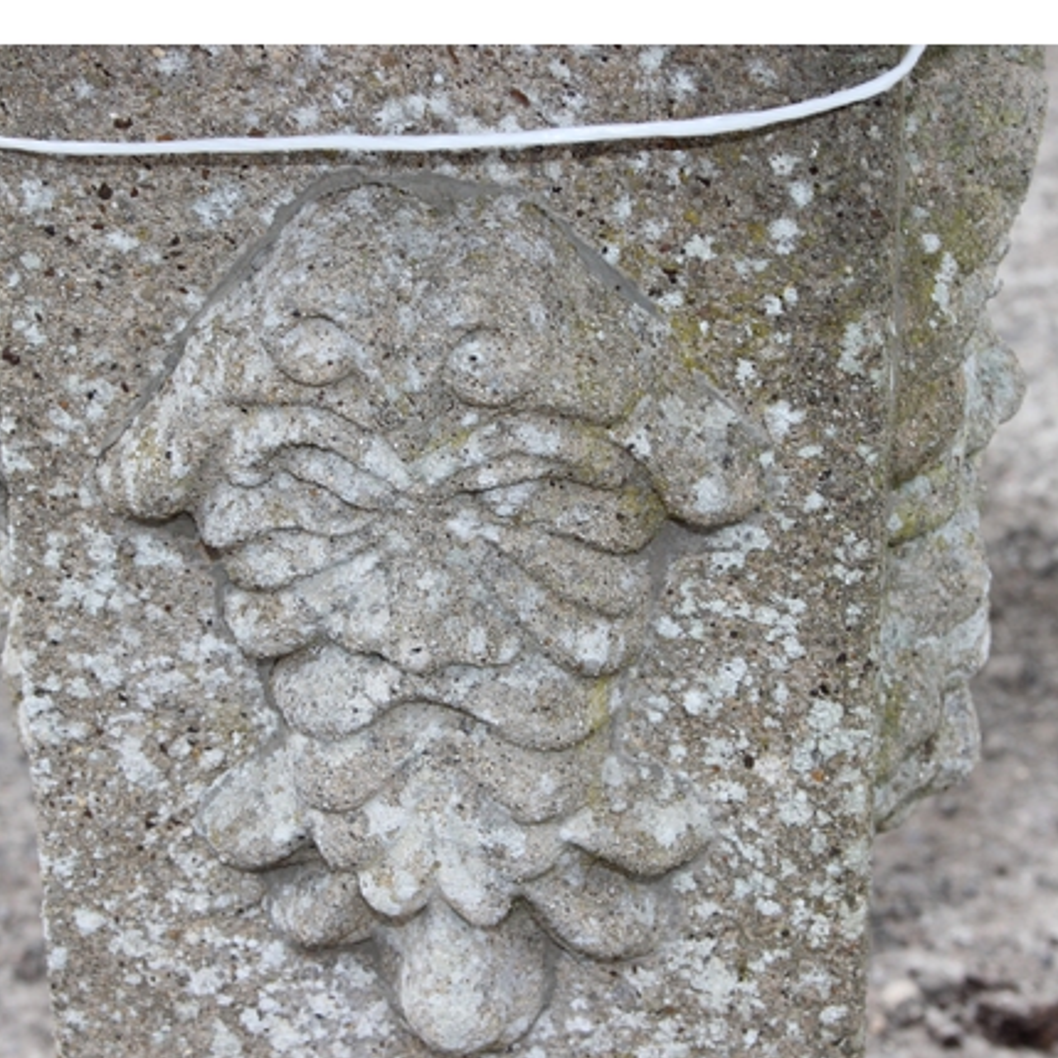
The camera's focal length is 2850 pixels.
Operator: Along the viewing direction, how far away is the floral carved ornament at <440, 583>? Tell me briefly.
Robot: From the lens, the floral carved ornament at <440, 583> is about 29.3 inches away.
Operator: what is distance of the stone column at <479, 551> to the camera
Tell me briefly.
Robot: The camera is separated from the stone column at <479, 551> by 29.3 inches.
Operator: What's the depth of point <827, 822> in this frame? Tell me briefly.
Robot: In camera coordinates, point <827, 822> has a depth of 30.9 inches.
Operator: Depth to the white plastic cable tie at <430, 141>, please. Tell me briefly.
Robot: The white plastic cable tie at <430, 141> sits 28.2 inches from the camera.
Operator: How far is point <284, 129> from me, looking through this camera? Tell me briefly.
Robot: The depth of point <284, 129> is 28.5 inches.
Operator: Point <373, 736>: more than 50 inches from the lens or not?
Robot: no
